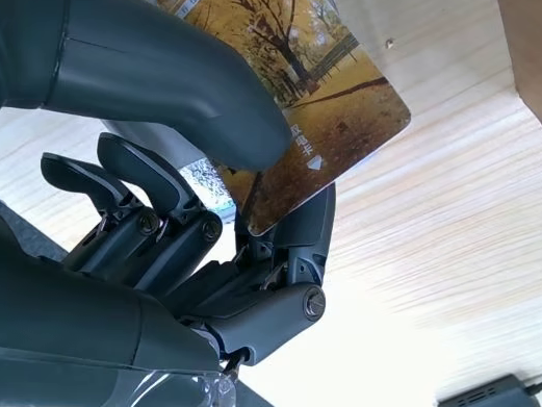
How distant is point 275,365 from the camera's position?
37.0 centimetres

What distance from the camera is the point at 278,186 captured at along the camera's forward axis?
13.4 centimetres

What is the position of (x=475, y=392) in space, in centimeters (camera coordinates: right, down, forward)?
(17.9, 16.5, 40.1)

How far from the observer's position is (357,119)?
0.126 meters

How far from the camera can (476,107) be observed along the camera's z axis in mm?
209

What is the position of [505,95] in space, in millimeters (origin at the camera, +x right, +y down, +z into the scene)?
(105, -48, 204)

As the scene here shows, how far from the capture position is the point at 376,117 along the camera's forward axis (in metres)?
0.125

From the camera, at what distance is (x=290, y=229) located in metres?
0.136

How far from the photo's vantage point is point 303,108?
129mm

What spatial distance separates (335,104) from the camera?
127 mm

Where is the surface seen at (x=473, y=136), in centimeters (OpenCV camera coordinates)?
(9.7, -3.2, 22.0)

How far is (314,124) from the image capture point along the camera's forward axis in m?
0.129
